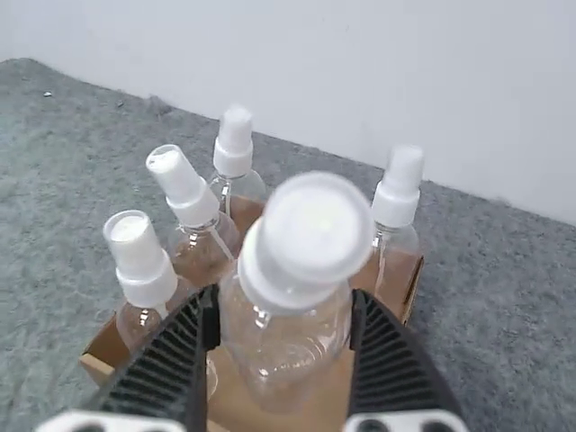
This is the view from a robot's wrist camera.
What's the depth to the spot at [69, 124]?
0.473 meters.
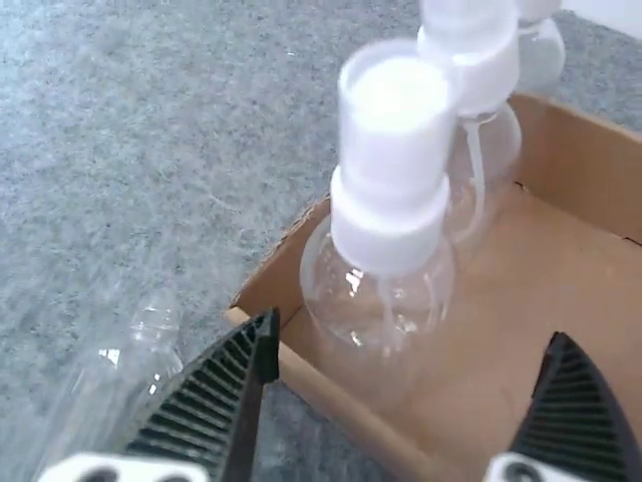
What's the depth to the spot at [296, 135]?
0.260 meters.
